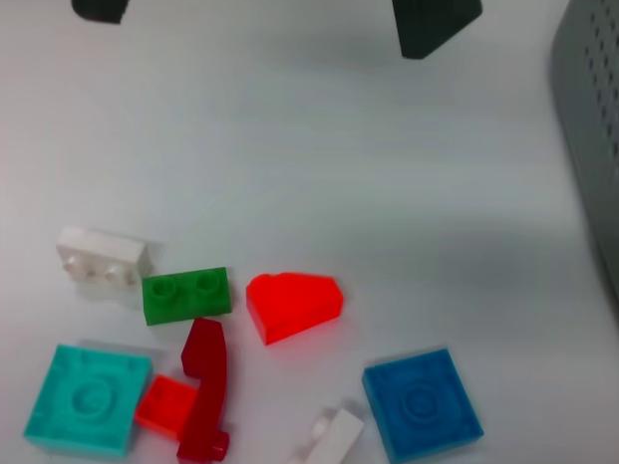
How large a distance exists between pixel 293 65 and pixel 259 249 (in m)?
0.114

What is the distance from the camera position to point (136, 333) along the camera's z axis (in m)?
0.220

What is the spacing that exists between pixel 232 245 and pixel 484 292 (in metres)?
0.102

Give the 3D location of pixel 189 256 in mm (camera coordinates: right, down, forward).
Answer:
(-47, 10, 239)

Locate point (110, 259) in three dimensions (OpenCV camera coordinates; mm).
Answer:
(-72, 10, 221)

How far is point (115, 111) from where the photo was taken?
0.926 ft

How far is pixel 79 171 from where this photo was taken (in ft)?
0.854

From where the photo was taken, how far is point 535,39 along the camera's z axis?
1.096ft

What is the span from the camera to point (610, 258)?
0.773 feet

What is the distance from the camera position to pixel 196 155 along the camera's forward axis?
0.270 metres

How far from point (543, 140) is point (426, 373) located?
0.466 feet

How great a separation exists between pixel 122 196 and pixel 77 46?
0.101 metres

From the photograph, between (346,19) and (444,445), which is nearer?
(444,445)

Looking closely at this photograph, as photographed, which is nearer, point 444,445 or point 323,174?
point 444,445

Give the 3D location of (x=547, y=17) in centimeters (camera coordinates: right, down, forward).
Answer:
(13.6, -12.2, 34.7)

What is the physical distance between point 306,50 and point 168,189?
0.113 m

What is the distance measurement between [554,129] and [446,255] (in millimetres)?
97

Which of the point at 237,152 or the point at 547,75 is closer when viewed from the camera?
the point at 237,152

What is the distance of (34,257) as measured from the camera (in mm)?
235

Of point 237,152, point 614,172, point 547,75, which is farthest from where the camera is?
point 547,75

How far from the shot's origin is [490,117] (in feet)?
0.971

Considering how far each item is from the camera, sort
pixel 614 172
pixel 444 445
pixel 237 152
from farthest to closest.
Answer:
pixel 237 152, pixel 614 172, pixel 444 445

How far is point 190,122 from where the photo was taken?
0.281 m
